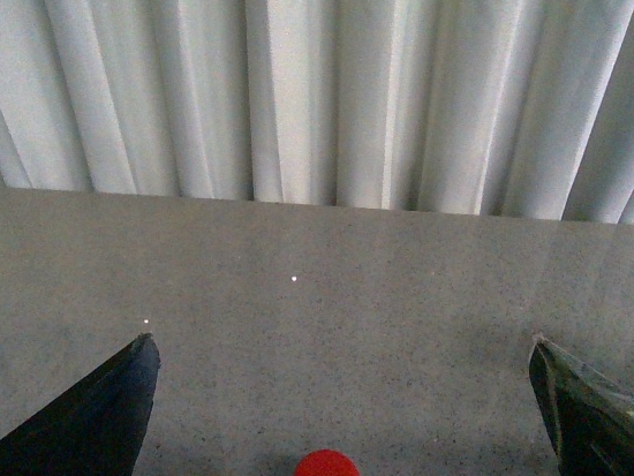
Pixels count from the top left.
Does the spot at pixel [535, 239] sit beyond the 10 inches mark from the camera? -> Yes.
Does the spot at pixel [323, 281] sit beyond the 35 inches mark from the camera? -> No.
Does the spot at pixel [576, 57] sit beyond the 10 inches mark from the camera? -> Yes.
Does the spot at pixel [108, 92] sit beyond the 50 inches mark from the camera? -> No.
